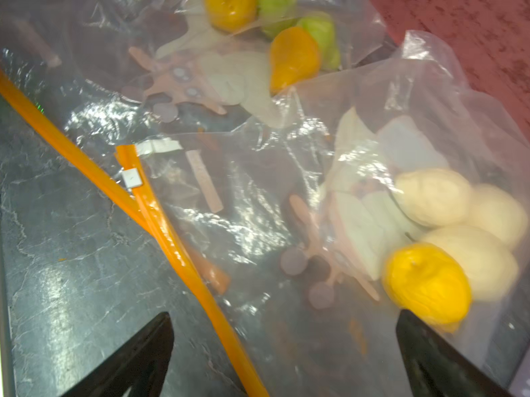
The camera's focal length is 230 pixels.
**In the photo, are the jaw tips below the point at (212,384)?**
No.

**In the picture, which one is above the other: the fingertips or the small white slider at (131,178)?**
The small white slider at (131,178).

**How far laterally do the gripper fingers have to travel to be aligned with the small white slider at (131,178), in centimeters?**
Left: 11.6 cm.

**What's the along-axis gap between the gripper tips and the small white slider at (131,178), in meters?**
Approximately 0.096 m.

